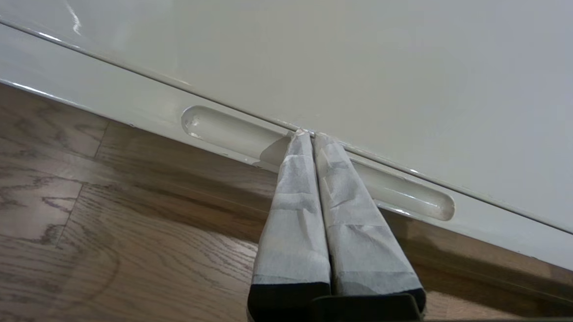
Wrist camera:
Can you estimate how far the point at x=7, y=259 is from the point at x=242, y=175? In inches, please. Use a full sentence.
distance from the point at x=242, y=175 to the point at x=7, y=259 is roughly 18 inches

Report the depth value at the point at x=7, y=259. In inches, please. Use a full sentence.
The distance between the lens and the point at x=7, y=259 is 23 inches.

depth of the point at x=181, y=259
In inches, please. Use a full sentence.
The distance from the camera to the point at x=181, y=259 comes out to 26 inches.

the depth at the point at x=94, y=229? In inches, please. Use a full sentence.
From the look of it, the point at x=94, y=229 is 25 inches from the camera.

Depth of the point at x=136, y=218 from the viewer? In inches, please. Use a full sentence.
The photo places the point at x=136, y=218 at a depth of 26 inches.

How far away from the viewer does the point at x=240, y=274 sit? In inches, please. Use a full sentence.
The distance from the camera to the point at x=240, y=274 comes out to 27 inches.

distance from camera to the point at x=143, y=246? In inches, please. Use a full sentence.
The point at x=143, y=246 has a depth from the camera of 25 inches.

